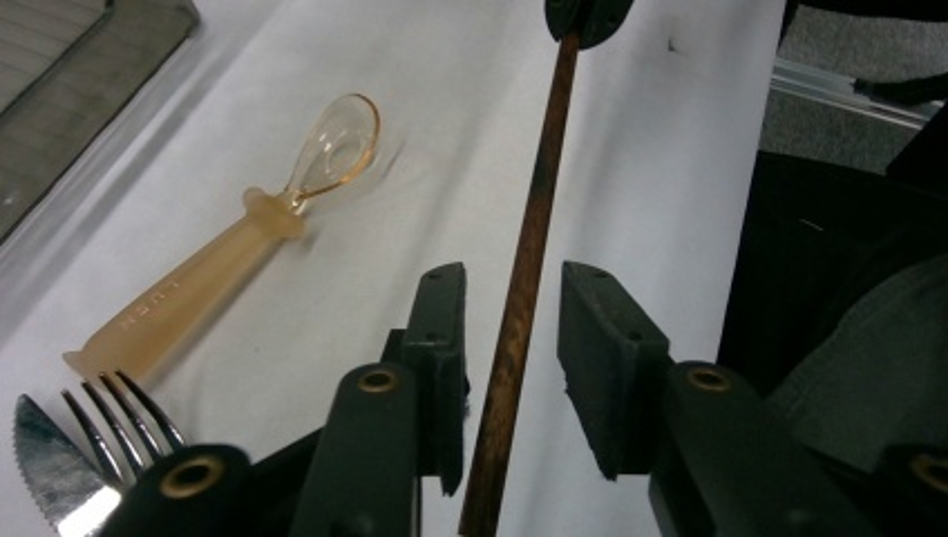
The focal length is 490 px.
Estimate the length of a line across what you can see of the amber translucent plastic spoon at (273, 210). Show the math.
Physical span ≈ 13.6 cm
Edge pixels: (93, 380), (376, 113)
Span in pixels = √((376 - 93)² + (380 - 113)²) = 389 px
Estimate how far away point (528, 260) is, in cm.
9.3
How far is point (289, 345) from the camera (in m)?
0.16
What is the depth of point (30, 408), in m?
0.15
